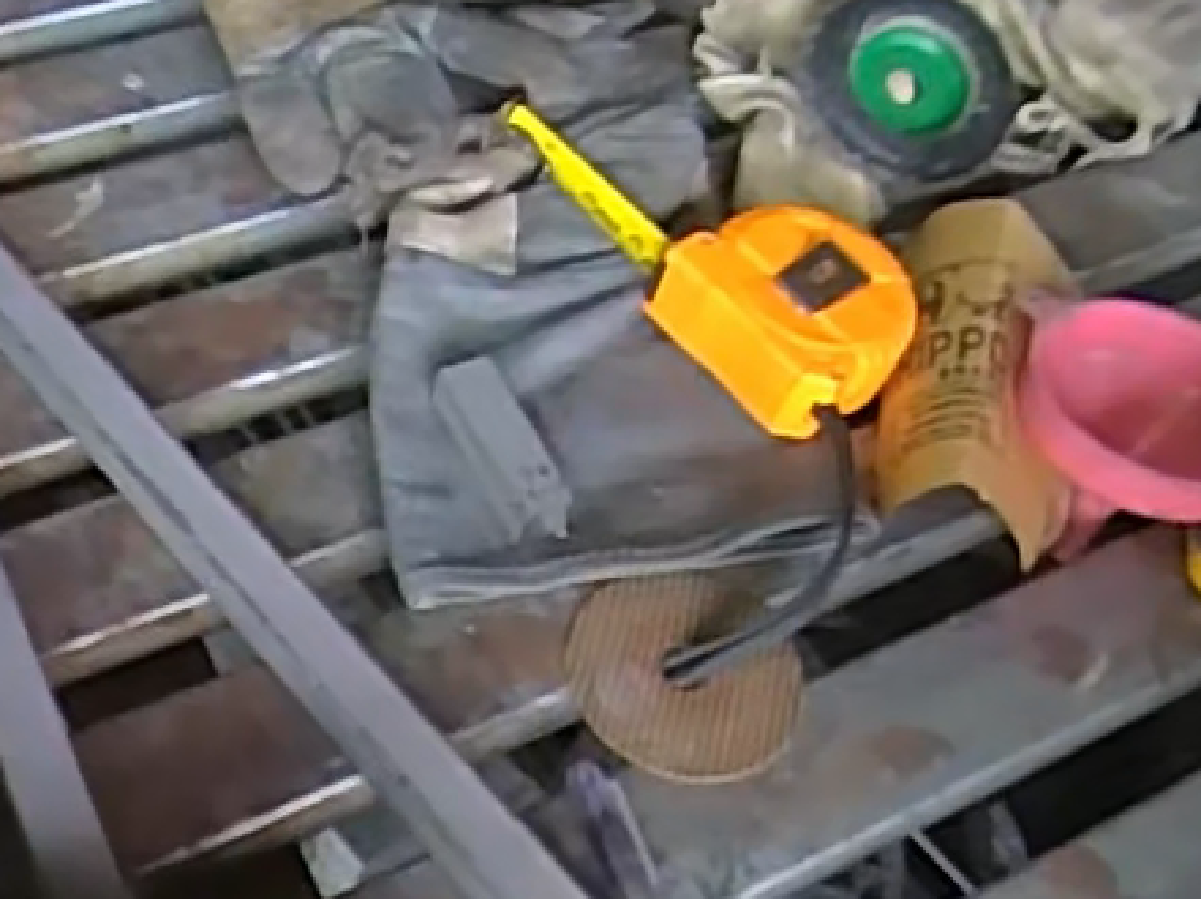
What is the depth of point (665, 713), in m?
0.49
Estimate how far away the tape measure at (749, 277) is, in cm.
59.3
